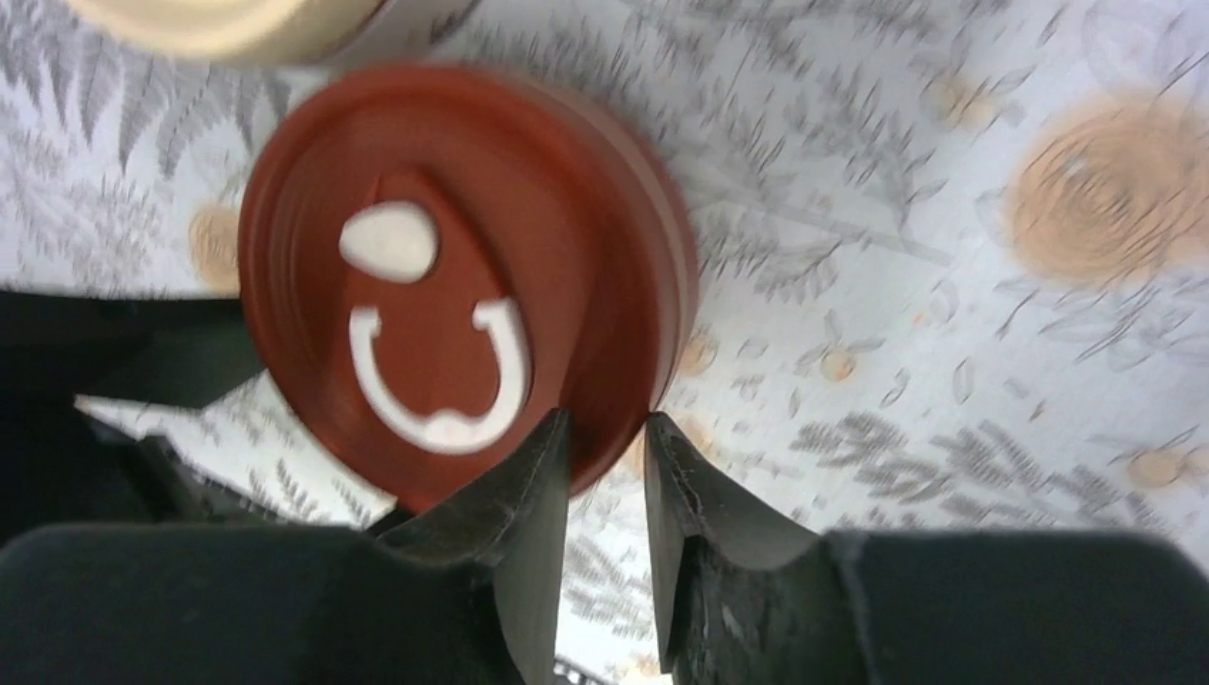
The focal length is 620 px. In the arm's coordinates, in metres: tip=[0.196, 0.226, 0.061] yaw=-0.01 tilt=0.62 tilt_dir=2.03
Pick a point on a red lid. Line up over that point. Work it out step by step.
Red lid: pixel (468, 267)
Going straight down, the gripper lands at: (606, 425)
Gap right in the picture ≈ -0.029 m
Gap up in the picture ≈ 0.039 m
Picture right, in the arm's axes = (cos(yaw), sin(yaw)) = (cos(-0.01), sin(-0.01)) = (1.000, -0.010)
Picture up, in the arm's axes = (-sin(yaw), cos(yaw)) = (0.010, 1.000)
Move = gap right * picture right + gap up * picture up = -0.029 * (1.000, -0.010) + 0.039 * (0.010, 1.000) = (-0.029, 0.039) m
Target = tip + move = (0.196, 0.226) + (-0.029, 0.039) = (0.167, 0.265) m
Length of the move = sqrt((-0.029)^2 + 0.039^2) = 0.049 m
Lined up before the move (within 0.02 m)? 0.049 >= 0.02, so no
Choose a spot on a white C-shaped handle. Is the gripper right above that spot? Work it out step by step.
White C-shaped handle: pixel (446, 434)
Going straight down, the gripper lands at: (606, 425)
Gap right in the picture ≈ -0.039 m
Gap up in the picture ≈ -0.003 m
Picture right, in the arm's axes = (cos(yaw), sin(yaw)) = (cos(-0.01), sin(-0.01)) = (1.000, -0.010)
Picture up, in the arm's axes = (-sin(yaw), cos(yaw)) = (0.010, 1.000)
Move = gap right * picture right + gap up * picture up = -0.039 * (1.000, -0.010) + (-0.003) * (0.010, 1.000) = (-0.039, -0.003) m
Target = tip + move = (0.196, 0.226) + (-0.039, -0.003) = (0.157, 0.223) m
Length of the move = sqrt((-0.039)^2 + (-0.003)^2) = 0.039 m
Lined up (within 0.02 m)? 0.039 >= 0.02, so no
